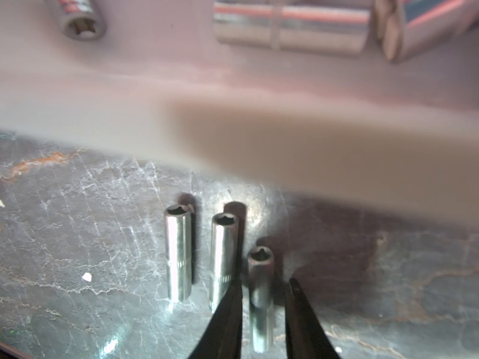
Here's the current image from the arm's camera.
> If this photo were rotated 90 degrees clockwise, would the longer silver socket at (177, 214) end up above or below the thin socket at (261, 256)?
Above
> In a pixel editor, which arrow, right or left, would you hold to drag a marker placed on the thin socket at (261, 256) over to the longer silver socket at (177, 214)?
Left
